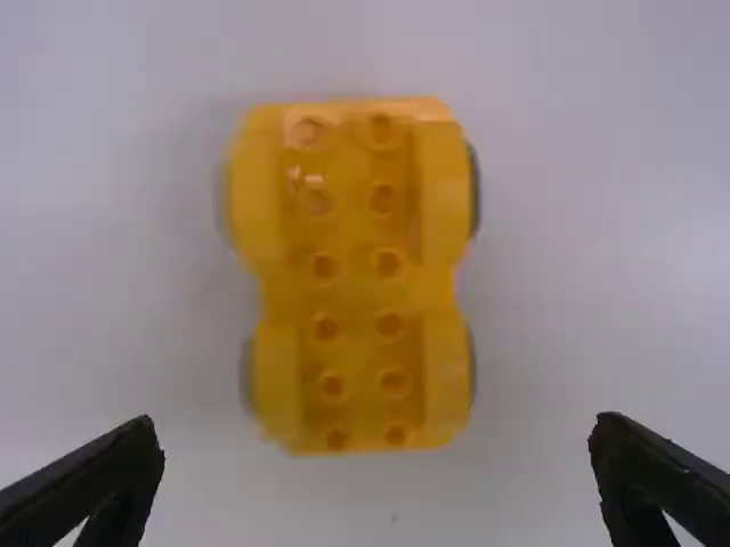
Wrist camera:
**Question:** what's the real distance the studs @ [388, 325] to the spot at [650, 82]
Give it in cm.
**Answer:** 10.4 centimeters

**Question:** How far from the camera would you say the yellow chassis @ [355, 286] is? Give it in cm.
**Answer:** 11.4 centimeters

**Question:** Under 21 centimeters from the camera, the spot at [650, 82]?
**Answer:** yes

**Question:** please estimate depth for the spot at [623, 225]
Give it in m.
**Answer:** 0.138 meters

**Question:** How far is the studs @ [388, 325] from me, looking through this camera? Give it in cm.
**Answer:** 11.7 centimeters

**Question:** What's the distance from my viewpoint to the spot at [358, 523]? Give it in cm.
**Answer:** 16.0 centimeters

